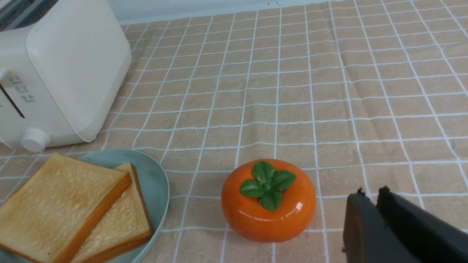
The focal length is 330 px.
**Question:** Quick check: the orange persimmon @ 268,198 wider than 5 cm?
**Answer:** yes

